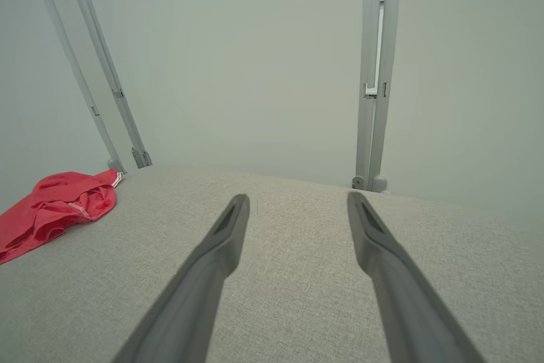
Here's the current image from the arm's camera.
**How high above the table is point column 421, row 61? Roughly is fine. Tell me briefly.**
Relative to the table, the height of point column 421, row 61 is 18cm.

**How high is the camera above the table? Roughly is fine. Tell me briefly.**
The lens's height over the table is 24cm.

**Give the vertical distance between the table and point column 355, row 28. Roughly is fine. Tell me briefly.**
Relative to the table, the height of point column 355, row 28 is 26cm.

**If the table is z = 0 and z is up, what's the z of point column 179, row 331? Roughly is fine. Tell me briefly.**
Measured up from the table, point column 179, row 331 is at 18cm.

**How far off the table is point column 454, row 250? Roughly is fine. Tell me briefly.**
Measured up from the table, point column 454, row 250 is at 0cm.

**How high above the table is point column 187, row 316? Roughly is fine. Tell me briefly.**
Point column 187, row 316 is 18cm above the table.

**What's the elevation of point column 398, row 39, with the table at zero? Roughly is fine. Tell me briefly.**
Relative to the table, the height of point column 398, row 39 is 23cm.

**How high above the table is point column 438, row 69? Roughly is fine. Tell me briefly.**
Point column 438, row 69 is 16cm above the table.

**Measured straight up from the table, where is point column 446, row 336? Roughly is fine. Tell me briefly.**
Point column 446, row 336 is 18cm above the table.

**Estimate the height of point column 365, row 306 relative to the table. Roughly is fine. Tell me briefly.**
Measured up from the table, point column 365, row 306 is at 0cm.

